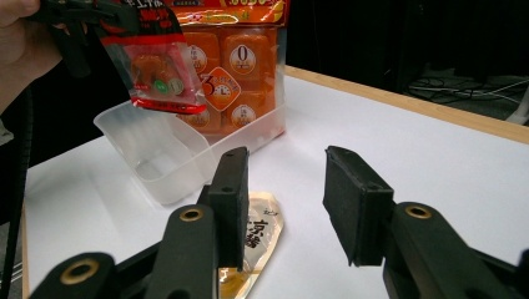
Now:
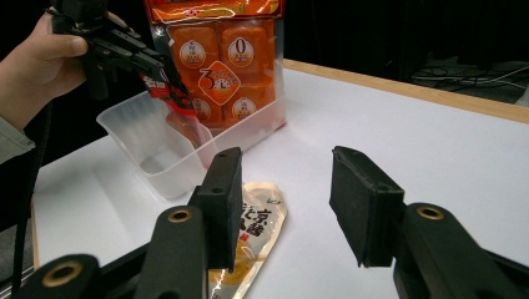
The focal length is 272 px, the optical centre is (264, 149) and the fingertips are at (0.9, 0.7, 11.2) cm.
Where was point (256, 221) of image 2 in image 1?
[252, 232]
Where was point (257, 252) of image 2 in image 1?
[253, 264]
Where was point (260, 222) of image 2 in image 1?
[256, 233]
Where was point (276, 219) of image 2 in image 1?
[272, 231]
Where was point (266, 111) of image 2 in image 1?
[265, 119]
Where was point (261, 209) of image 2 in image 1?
[258, 220]
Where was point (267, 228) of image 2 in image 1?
[263, 240]
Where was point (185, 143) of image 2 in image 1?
[182, 149]
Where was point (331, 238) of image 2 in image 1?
[327, 250]
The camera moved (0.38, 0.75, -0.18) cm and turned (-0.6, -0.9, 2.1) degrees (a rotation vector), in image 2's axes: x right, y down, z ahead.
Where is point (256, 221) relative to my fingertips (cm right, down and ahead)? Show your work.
Same point in image 1: (252, 232)
Lens distortion: small
Corrected for the turn = (252, 232) rotated by (0.6, 0.9, -2.1) degrees = (259, 229)
Disparity in y = 229 - 221 = 8 px, too small to triangulate
Depth ≈ 27.5 cm
Right of the camera = (x - centre x) * depth / focal length = (256 - 264) * 27.5 / 272 = -0.8 cm
Down from the camera = (y - centre y) * depth / focal length = (221 - 149) * 27.5 / 272 = 7.3 cm
Offset = (right, down, depth) - fingertips = (-0.8, 7.3, 27.5) - (0.9, 0.7, 11.2) = (-1.7, 6.6, 16.3) cm
Would closing now pinch that exact spot? no
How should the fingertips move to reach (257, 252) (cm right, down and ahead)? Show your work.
Same point in image 1: (253, 264)
Lens distortion: small
Corrected for the turn = (253, 264) rotated by (0.6, 0.9, -2.1) degrees = (261, 261)
Disparity in y = 261 - 252 = 9 px, too small to triangulate
Depth ≈ 24.5 cm
Right of the camera = (x - centre x) * depth / focal length = (257 - 264) * 24.5 / 272 = -0.6 cm
Down from the camera = (y - centre y) * depth / focal length = (252 - 149) * 24.5 / 272 = 9.3 cm
Offset = (right, down, depth) - fingertips = (-0.6, 9.3, 24.5) - (0.9, 0.7, 11.2) = (-1.5, 8.6, 13.3) cm
Would closing now pinch that exact spot? no
